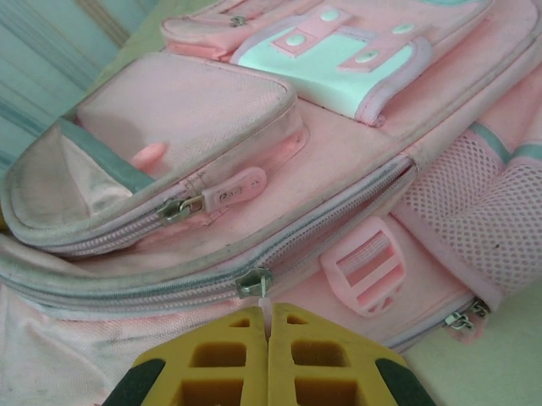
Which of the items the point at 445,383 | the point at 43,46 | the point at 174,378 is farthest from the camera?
the point at 43,46

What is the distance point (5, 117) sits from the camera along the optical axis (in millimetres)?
486

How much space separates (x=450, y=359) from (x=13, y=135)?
622mm

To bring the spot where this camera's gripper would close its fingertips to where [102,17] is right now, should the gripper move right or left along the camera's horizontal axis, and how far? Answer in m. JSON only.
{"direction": "left", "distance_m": 0.269}

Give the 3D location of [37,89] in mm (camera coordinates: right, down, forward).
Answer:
(-357, -172, 498)

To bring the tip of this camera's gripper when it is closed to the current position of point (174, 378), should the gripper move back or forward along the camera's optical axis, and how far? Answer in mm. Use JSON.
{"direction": "back", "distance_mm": 35}

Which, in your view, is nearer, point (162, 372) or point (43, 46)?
point (162, 372)

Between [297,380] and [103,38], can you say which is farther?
[103,38]

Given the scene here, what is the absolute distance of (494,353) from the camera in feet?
0.648

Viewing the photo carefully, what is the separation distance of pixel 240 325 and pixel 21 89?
578 millimetres

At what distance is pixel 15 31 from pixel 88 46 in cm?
9.1

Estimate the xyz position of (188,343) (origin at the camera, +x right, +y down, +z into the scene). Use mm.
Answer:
(-18, 30, 70)

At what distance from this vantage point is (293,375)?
59 mm

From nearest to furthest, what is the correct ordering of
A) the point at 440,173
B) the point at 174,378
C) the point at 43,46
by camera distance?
the point at 174,378 < the point at 440,173 < the point at 43,46

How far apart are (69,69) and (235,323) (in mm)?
584

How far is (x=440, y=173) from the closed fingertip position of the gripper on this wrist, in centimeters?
10.1

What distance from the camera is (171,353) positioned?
0.066m

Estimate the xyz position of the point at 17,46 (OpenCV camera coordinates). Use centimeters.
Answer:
(-36.0, -21.9, 46.2)

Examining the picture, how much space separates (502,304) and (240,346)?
0.676 ft

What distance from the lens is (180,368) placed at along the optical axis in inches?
2.40

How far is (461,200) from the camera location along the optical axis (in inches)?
5.78

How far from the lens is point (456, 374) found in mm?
201

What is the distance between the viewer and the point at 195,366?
0.065 meters

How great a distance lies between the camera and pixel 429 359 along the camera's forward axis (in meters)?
0.209

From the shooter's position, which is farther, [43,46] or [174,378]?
[43,46]

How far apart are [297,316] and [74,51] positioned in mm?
591

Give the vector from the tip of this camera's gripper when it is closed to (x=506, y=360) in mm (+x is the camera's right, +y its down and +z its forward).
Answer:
(138, 58, 100)
